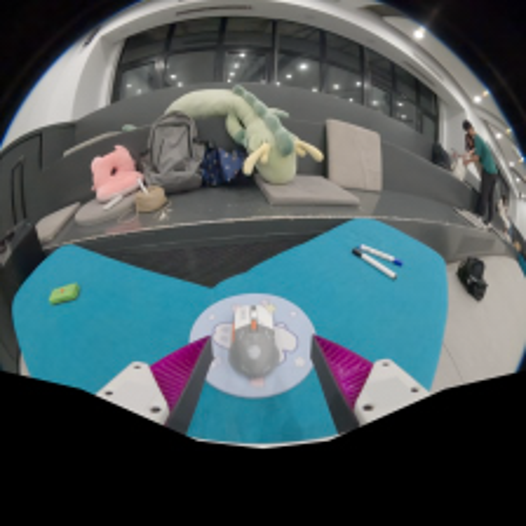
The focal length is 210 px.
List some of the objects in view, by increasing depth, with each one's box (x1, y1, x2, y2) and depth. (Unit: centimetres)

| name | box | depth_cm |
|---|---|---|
| gray computer mouse | [228, 305, 279, 378] | 24.9 |
| tan hat | [136, 186, 167, 211] | 73.7 |
| green dragon plush toy | [167, 85, 324, 186] | 82.6 |
| gray backpack | [139, 110, 204, 193] | 84.5 |
| pink plush pillow | [92, 146, 143, 202] | 84.6 |
| dark blue bag | [218, 148, 247, 186] | 91.9 |
| beige cushion | [256, 174, 359, 207] | 94.1 |
| dark blue bag | [200, 143, 223, 186] | 95.8 |
| beige cushion | [326, 120, 383, 190] | 112.0 |

